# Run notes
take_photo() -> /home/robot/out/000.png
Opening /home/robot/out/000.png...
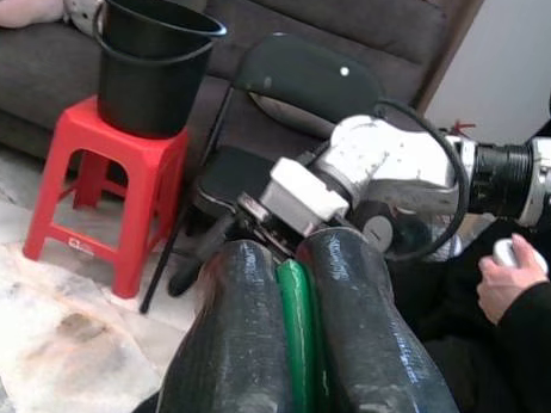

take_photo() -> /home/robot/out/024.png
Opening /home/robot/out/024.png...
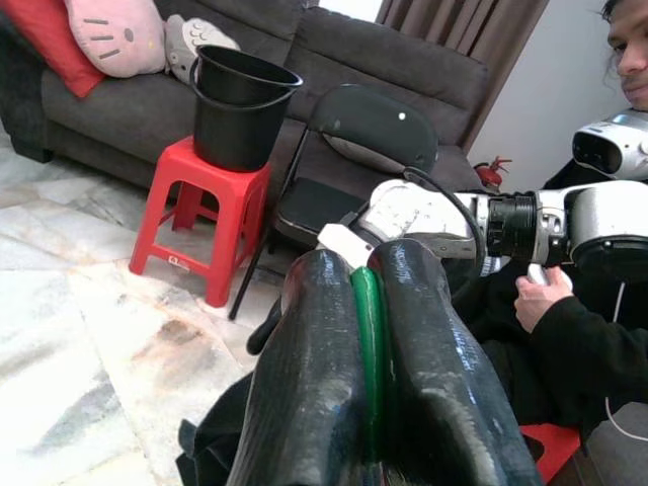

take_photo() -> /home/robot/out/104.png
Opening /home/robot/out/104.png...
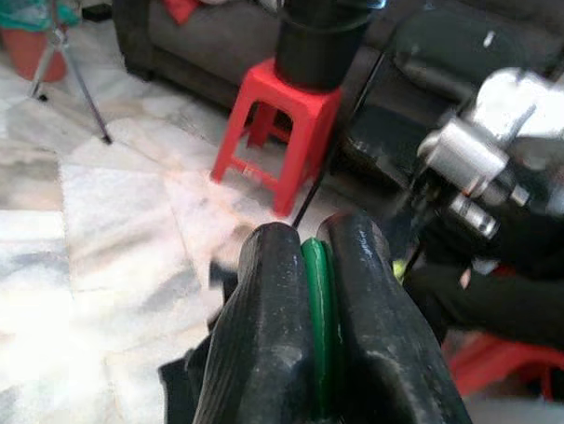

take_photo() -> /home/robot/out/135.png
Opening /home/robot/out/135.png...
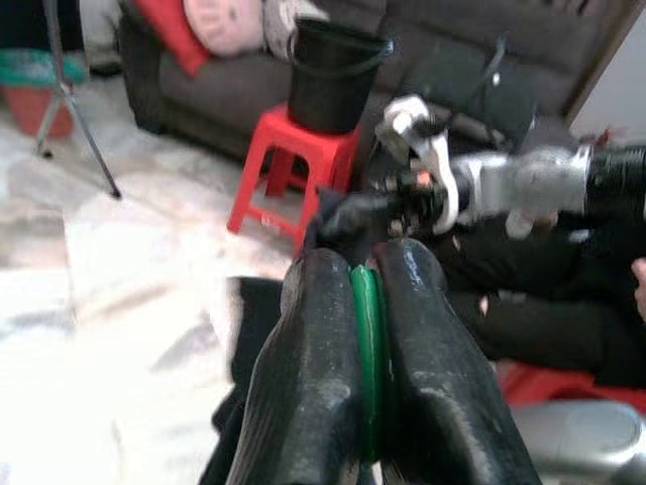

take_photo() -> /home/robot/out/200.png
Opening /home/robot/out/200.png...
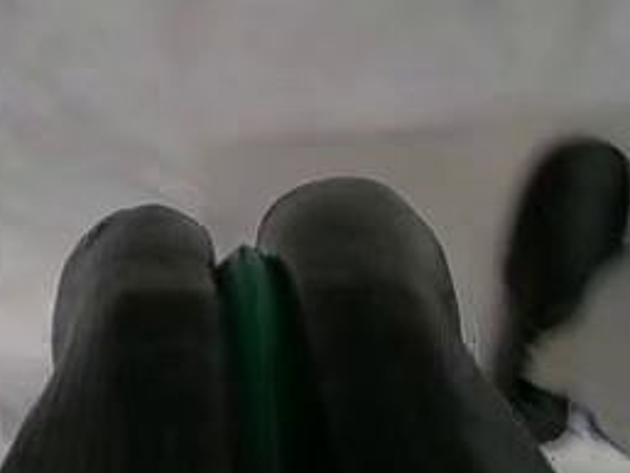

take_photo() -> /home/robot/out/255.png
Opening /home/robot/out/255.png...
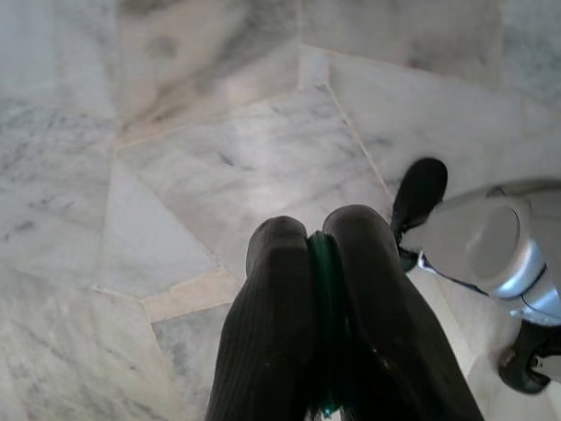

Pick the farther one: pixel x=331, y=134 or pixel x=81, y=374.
The more distant is pixel x=81, y=374.
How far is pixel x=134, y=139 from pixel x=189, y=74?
About 145 millimetres.
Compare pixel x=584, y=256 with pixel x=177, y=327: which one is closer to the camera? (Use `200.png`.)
Pixel x=177, y=327 is closest.
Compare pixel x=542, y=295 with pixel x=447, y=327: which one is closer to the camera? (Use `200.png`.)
Pixel x=447, y=327 is nearer.
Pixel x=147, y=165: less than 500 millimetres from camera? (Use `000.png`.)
No.
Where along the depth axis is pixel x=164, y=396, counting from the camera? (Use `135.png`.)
I'd estimate 920 millimetres.
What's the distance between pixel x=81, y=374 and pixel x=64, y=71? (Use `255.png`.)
Roughly 556 millimetres in a straight line.
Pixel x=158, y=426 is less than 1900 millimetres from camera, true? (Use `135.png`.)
Yes.
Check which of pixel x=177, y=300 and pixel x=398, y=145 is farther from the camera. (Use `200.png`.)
Pixel x=398, y=145 is the farther one.
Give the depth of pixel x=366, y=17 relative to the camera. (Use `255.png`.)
Maybe 581 millimetres.
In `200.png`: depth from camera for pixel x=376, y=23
That's 621 millimetres.
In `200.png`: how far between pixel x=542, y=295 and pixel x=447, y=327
Straight line: 544 millimetres.
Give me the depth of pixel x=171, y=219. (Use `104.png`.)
I'd say 1196 millimetres.
